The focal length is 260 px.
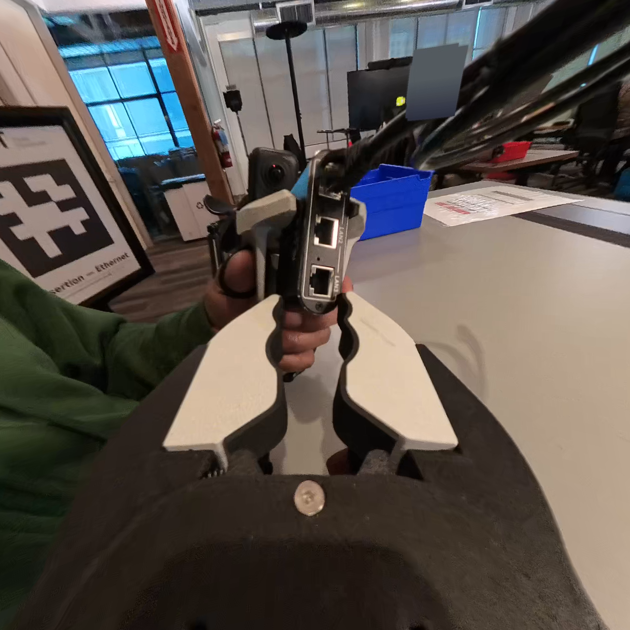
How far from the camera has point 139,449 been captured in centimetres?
6.2

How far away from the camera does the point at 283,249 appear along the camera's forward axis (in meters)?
0.142

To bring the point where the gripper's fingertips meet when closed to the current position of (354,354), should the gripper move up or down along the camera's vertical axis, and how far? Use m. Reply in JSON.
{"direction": "down", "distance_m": 0.022}

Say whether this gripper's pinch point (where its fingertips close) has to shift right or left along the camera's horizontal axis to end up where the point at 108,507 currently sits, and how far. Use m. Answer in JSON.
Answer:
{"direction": "left", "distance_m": 0.039}

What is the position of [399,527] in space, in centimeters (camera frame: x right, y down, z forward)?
(1.5, 3.7, 4.6)

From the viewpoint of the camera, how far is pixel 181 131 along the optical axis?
455.0 cm

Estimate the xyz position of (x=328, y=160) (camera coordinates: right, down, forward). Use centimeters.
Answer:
(0.6, -7.1, 12.1)

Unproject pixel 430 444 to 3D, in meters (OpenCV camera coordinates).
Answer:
(0.027, 0.031, 0.063)

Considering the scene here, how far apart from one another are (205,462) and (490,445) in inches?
2.61

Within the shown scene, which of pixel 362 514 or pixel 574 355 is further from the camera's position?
pixel 574 355

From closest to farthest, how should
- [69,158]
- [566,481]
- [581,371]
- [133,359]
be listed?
[566,481] → [581,371] → [133,359] → [69,158]

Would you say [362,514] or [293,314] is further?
[293,314]

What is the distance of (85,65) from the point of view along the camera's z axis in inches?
151.58

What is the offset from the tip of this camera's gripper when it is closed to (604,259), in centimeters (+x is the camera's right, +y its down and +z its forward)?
(38.7, -6.6, 20.8)

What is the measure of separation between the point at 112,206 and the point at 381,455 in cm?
67.2

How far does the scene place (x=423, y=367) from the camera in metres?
0.084

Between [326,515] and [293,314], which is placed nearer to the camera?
[326,515]

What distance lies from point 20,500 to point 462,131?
0.256 meters

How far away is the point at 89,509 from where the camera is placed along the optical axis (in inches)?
2.03

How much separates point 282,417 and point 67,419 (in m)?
0.190

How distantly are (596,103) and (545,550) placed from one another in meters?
4.430

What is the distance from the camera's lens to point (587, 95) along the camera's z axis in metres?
0.080

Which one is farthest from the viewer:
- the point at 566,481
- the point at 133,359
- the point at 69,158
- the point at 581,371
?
the point at 69,158

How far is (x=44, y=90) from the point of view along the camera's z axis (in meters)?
2.486

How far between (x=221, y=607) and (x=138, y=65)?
6.249 m

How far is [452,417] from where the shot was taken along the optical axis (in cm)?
6.9

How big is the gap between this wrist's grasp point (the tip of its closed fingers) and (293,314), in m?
0.049
